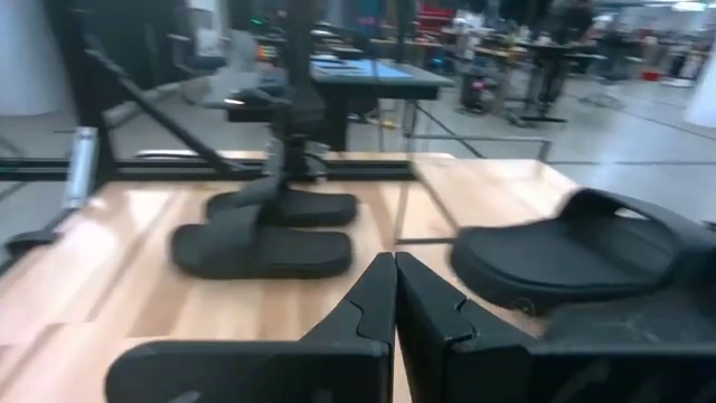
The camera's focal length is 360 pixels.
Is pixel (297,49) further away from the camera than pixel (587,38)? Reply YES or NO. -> NO
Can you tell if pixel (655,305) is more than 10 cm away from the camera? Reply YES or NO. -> YES
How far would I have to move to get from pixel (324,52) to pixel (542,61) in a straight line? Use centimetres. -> roughly 400 cm
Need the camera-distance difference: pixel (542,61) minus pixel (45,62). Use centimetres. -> roughly 96 cm
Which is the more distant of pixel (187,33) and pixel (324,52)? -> pixel (187,33)
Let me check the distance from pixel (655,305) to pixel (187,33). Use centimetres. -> roughly 512 cm
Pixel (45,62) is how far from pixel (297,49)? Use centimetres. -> roughly 430 cm
